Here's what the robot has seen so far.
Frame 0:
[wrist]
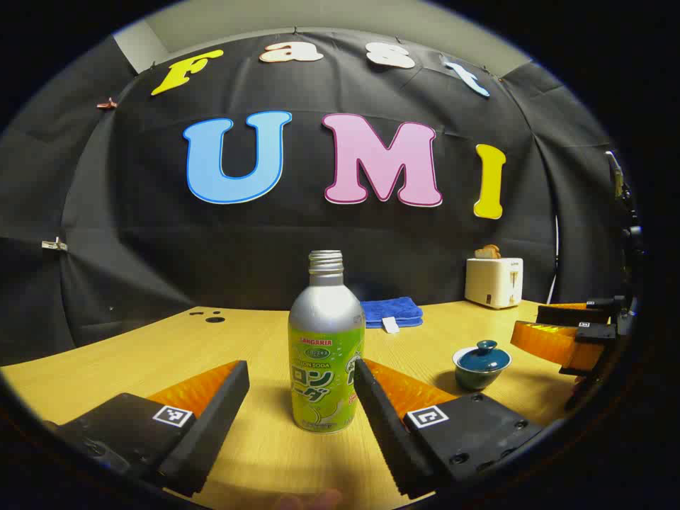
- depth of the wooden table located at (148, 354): 27cm
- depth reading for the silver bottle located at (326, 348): 15cm
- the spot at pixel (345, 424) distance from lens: 16cm
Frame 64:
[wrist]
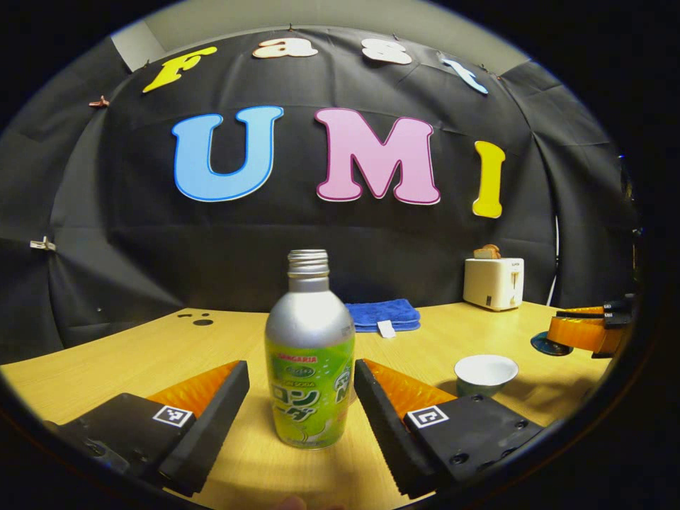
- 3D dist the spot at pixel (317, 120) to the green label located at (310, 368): 65cm
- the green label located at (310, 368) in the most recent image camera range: 14cm
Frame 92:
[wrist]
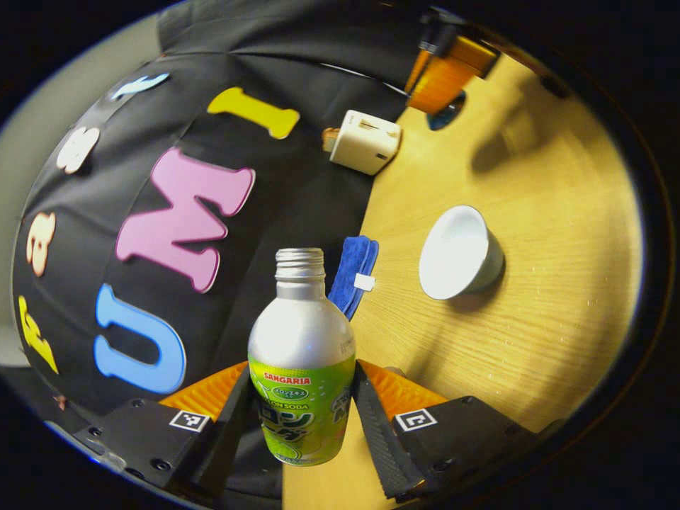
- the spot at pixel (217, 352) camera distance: 47cm
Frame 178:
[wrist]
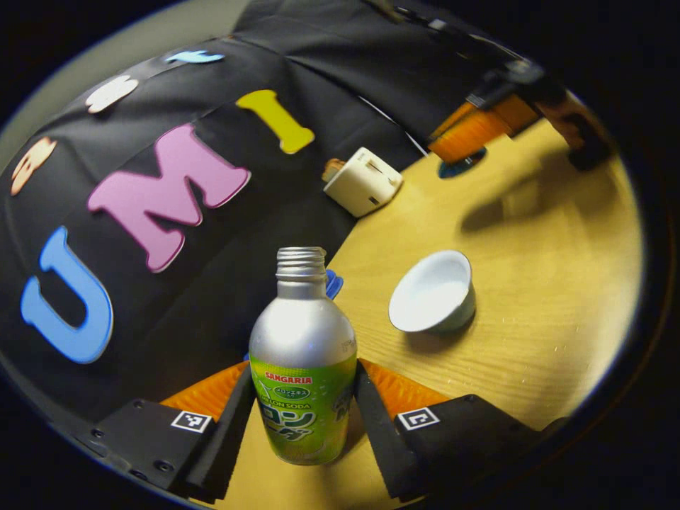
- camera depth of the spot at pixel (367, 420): 8cm
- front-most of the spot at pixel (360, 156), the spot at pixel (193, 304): the spot at pixel (193, 304)
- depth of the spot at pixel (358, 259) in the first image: 65cm
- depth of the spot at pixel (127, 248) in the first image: 50cm
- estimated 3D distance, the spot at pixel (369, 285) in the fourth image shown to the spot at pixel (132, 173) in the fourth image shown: 64cm
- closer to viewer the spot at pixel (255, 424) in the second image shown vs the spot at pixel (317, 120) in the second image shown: the spot at pixel (255, 424) in the second image shown
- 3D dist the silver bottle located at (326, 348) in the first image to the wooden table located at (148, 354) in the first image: 39cm
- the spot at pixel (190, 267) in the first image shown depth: 58cm
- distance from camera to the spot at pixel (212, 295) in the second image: 58cm
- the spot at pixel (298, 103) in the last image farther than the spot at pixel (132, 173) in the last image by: 26cm
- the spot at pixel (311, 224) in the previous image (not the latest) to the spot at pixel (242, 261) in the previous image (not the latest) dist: 22cm
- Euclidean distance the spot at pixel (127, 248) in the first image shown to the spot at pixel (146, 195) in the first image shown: 22cm
